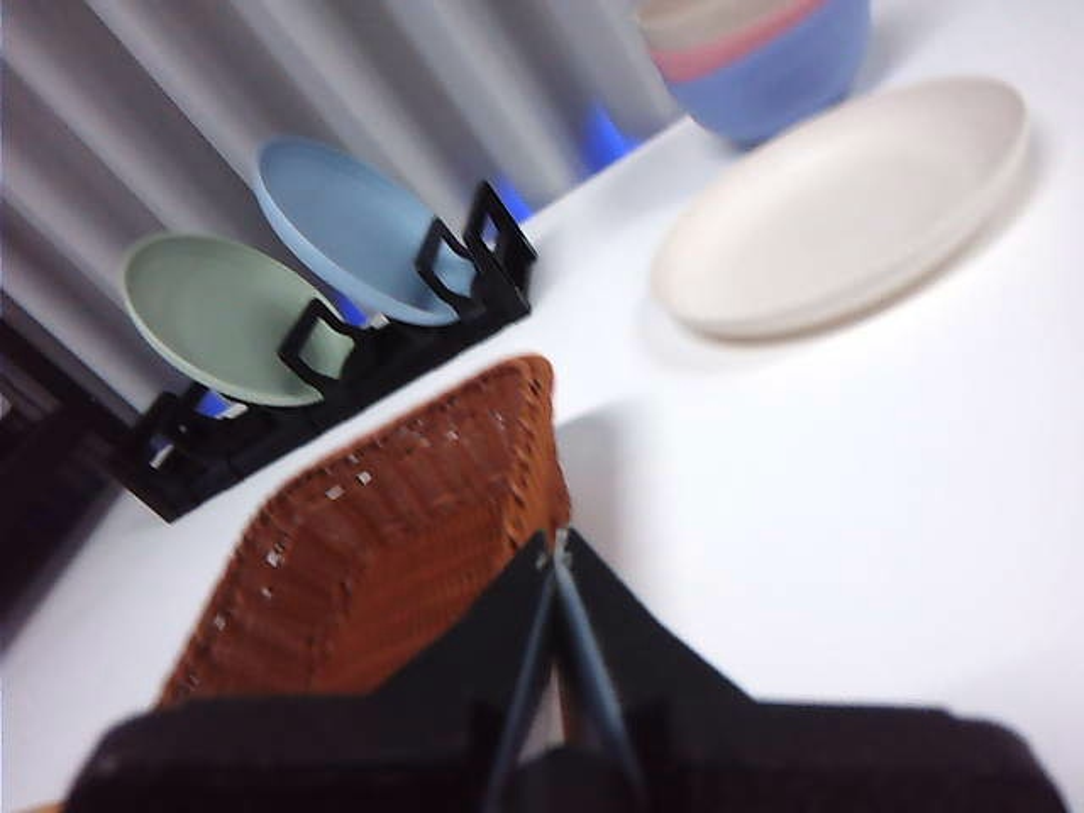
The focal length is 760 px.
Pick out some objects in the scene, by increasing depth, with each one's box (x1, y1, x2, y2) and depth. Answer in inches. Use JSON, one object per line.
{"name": "brown woven basket", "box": [159, 356, 569, 706], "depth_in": 16.5}
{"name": "white plate", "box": [652, 78, 1026, 339], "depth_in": 17.1}
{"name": "blue bowl", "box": [667, 0, 871, 146], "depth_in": 19.6}
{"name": "pink bowl", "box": [649, 0, 827, 81], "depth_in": 20.1}
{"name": "light blue plate", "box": [256, 137, 474, 325], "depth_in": 25.2}
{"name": "light green plate", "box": [124, 234, 352, 406], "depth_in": 26.4}
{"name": "black dish rack", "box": [110, 183, 537, 522], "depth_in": 28.6}

